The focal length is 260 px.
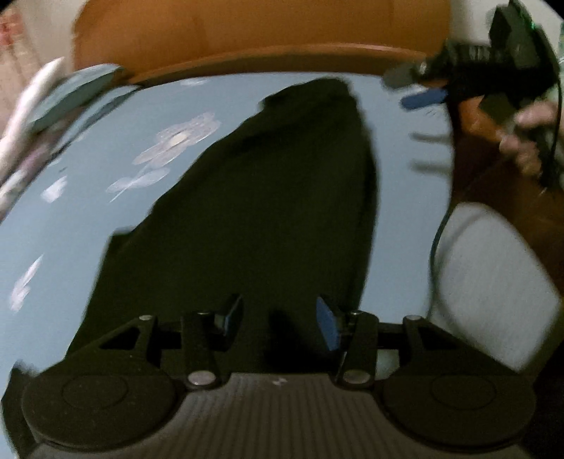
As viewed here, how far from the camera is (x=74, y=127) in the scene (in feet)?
2.213

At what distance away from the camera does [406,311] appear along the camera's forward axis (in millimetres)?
203

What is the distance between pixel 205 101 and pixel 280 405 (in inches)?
25.28

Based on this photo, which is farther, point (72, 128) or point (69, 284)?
point (72, 128)

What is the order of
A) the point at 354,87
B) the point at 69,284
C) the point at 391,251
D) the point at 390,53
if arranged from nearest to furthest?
the point at 391,251
the point at 69,284
the point at 390,53
the point at 354,87

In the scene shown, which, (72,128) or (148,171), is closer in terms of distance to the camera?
(148,171)

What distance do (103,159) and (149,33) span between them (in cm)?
48.9

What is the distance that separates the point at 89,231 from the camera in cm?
35.0

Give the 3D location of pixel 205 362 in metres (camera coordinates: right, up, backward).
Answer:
(-0.021, -0.034, -0.066)

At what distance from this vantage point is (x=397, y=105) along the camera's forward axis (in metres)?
0.385

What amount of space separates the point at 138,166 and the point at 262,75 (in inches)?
14.71

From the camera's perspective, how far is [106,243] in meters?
0.325

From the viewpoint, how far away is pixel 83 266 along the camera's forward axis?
12.10 inches

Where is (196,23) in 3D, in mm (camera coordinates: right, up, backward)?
(-222, 572, -503)

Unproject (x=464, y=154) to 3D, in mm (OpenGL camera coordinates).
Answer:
(272, 124, -303)

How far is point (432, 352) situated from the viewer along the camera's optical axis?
0.203 ft

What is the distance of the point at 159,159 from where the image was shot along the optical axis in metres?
0.428

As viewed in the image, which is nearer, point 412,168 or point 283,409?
point 283,409

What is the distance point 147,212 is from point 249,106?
0.291 meters

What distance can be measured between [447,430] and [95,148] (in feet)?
2.653

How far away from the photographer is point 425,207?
26.0cm

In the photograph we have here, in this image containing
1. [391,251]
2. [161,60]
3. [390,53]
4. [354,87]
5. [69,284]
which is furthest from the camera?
[161,60]

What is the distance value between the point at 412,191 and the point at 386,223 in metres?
0.061
